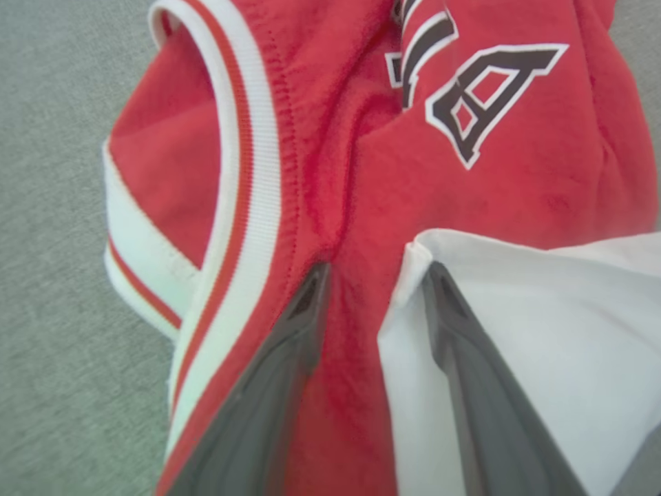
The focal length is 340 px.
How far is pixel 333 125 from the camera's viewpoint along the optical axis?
0.367ft

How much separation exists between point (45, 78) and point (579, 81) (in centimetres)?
21.1

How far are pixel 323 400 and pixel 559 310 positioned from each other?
3.24 inches

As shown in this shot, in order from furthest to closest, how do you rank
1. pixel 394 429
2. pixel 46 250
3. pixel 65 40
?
1. pixel 65 40
2. pixel 46 250
3. pixel 394 429

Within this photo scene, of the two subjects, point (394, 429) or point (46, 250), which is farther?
point (46, 250)

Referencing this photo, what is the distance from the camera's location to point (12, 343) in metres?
0.109

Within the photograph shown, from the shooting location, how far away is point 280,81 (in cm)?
10.2

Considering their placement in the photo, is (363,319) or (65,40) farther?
(65,40)

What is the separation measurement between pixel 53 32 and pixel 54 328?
0.143 meters

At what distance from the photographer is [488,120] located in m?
0.116

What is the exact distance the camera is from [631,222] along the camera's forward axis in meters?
0.107

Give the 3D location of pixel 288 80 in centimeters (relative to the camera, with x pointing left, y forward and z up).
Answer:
(1.2, 10.3, 5.0)

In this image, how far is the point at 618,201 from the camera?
106 mm

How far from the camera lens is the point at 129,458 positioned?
0.097m

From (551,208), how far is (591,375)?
5.8 cm

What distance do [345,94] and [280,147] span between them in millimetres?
35

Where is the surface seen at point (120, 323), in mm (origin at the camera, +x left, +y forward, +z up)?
(65, 109, -24)

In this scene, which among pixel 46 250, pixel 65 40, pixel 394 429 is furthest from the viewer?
pixel 65 40

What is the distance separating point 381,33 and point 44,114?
0.136m

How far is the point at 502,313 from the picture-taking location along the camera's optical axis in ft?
0.339

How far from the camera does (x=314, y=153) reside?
0.346 ft

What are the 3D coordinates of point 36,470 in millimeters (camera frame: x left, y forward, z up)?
(85, 97, -64)
